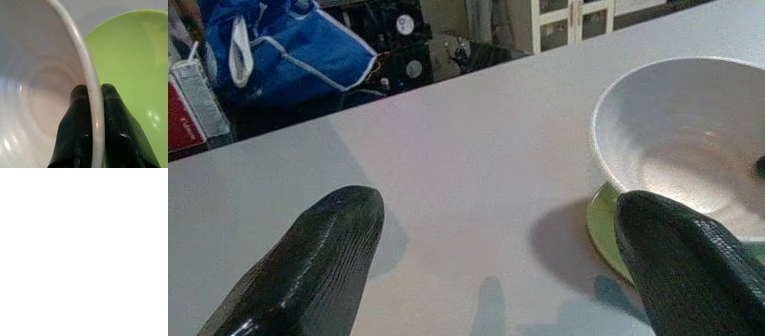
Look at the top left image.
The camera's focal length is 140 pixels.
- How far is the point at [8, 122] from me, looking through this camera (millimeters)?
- approx. 148 mm
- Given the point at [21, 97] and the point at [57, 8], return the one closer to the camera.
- the point at [57, 8]
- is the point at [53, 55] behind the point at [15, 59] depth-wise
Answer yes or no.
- no
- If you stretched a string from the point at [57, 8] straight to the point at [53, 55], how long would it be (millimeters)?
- approx. 60 mm
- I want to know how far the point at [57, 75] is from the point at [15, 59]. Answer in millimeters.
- approx. 49 mm
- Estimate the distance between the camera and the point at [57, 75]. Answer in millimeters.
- approx. 130 mm
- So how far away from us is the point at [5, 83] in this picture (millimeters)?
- approx. 149 mm
